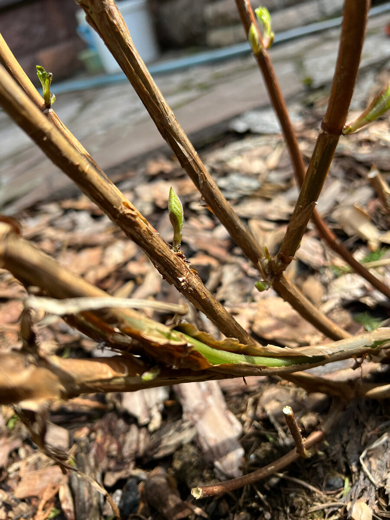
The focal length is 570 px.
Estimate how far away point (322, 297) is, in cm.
29.0
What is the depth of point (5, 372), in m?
0.128
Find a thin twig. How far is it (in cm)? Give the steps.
Position in the image: (98, 305)
Endpoints: (23, 303), (185, 307)
Size in the image = √((185 - 23)² + (307 - 303)²) = 162 px
Actual size ≈ 3.7 cm
Depth = focal length × actual size / size in the image = 570 × 3.7 / 162 = 13.0 cm
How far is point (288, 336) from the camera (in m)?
0.271
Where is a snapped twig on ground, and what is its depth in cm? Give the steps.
Position in the image: (273, 465)
Endpoints: (195, 497), (341, 409)
Size in the image = √((341 - 195)² + (497 - 409)²) = 170 px
Actual size ≈ 6.2 cm
Depth = focal length × actual size / size in the image = 570 × 6.2 / 170 = 20.8 cm
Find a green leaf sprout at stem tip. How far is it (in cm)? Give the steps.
Position in the image: (176, 218)
Endpoints: (171, 186), (177, 250)
Size in the image = √((177 - 171)² + (250 - 186)²) = 64 px
Actual size ≈ 1.8 cm
Depth = focal length × actual size / size in the image = 570 × 1.8 / 64 = 16.0 cm
